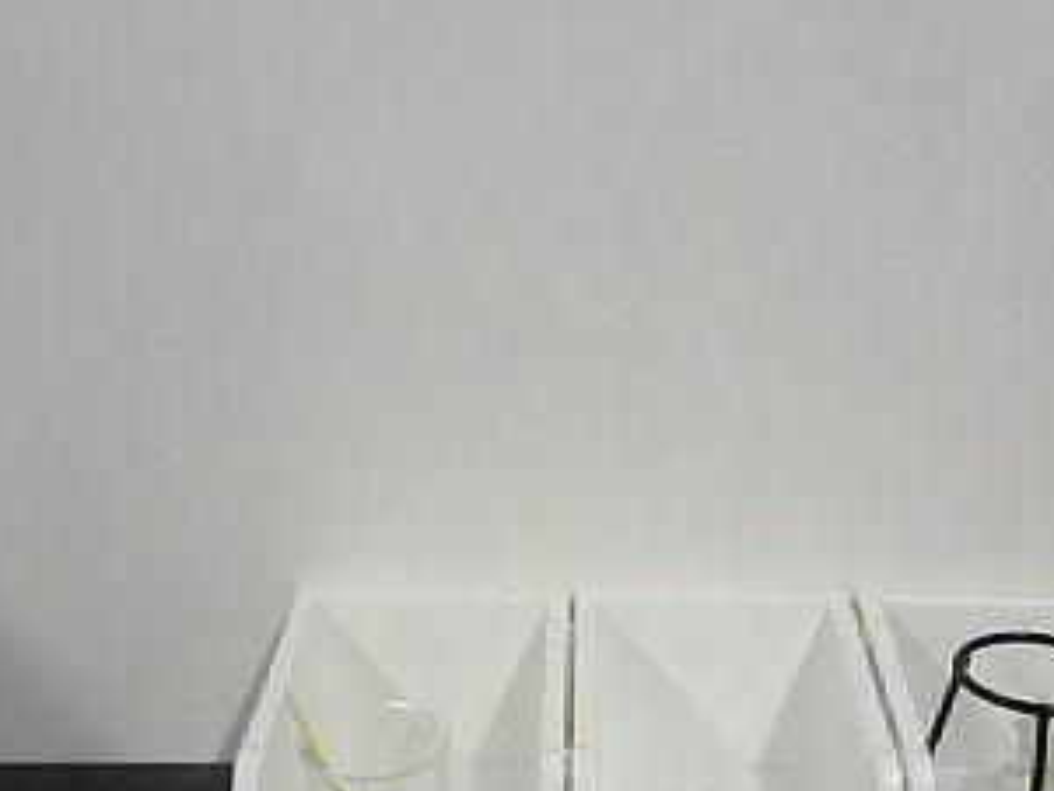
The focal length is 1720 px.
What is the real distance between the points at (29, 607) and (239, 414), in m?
0.173
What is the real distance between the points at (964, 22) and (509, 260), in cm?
25.7
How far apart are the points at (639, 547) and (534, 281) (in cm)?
16.2
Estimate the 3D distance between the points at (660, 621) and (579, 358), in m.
0.156
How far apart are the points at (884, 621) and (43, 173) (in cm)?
50.7
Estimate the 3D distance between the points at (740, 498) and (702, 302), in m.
0.113
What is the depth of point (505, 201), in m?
0.892
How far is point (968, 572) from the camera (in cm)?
96.6
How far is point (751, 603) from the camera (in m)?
0.972
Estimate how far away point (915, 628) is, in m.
0.968
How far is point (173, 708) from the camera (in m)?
1.010
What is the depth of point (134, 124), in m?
0.875
